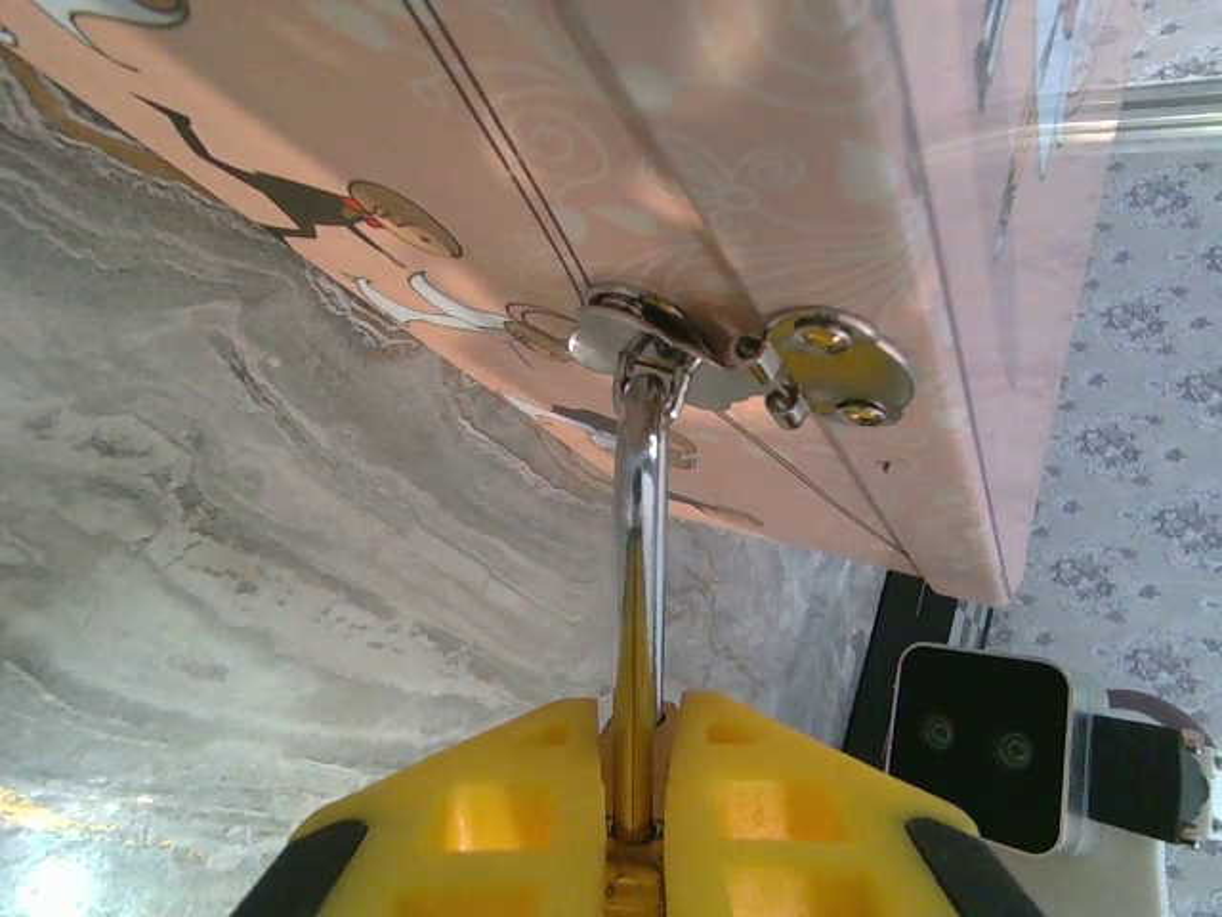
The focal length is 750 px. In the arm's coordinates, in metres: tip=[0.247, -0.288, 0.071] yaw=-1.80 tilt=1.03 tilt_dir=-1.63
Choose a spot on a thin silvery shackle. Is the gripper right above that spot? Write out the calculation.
Thin silvery shackle: at (646, 480)
Going straight down, the gripper lands at: (340, 623)
Error right in the picture ~ -0.007 m (as if seen from straight overhead; perspective puts the point's pixel right of the landing spot)
Error up in the picture ~ 0.037 m
Picture right, in the arm's axes = (cos(yaw), sin(yaw)) = (cos(-1.80), sin(-1.80)) = (-0.227, -0.974)
Picture up, in the arm's axes = (-sin(yaw), cos(yaw)) = (0.974, -0.227)
Move = error right * picture right + error up * picture up = -0.007 * (-0.227, -0.974) + 0.037 * (0.974, -0.227) = (0.038, -0.002) m
Target = tip + move = (0.247, -0.288) + (0.038, -0.002) = (0.285, -0.290) m
Length of the move = sqrt(0.038**2 + (-0.002)**2) = 0.038 m
Lined up (within 0.02 m)? 0.038 >= 0.02, so no
